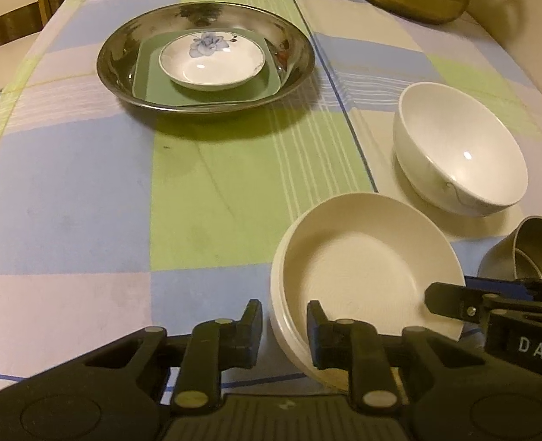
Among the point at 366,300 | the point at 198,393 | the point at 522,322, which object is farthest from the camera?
the point at 366,300

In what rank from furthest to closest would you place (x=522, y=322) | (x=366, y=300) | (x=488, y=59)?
1. (x=488, y=59)
2. (x=366, y=300)
3. (x=522, y=322)

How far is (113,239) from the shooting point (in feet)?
0.676

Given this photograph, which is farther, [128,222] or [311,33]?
[311,33]

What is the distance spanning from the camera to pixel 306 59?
287 millimetres

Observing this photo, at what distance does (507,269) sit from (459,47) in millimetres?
449

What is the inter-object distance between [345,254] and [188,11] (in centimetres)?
32.9

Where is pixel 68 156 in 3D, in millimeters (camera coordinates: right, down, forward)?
(-174, -56, 233)

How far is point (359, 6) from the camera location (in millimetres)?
439

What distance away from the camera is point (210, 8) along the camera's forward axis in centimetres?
32.3

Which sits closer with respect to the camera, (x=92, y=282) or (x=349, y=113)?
(x=92, y=282)

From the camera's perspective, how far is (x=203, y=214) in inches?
8.87

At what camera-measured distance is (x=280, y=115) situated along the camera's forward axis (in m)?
0.285

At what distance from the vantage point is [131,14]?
35.8 cm

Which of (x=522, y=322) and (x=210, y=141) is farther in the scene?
(x=210, y=141)

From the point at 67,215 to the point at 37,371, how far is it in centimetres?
11.6

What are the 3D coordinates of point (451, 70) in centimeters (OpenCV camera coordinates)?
(25.9, -22.1, 37.9)

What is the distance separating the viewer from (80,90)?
273 millimetres

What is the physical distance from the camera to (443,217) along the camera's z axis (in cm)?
24.7

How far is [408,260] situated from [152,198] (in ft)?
0.604

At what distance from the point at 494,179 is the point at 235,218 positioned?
0.218 metres

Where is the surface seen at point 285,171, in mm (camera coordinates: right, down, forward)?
(12, -39, 254)

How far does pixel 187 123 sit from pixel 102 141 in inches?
3.03
